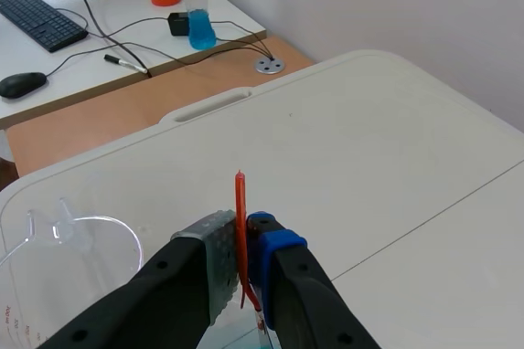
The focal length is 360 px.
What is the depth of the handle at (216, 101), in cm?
46.1
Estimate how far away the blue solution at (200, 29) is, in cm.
90.8
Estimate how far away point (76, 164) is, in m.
0.377
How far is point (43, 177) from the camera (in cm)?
36.7
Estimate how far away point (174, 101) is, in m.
0.799
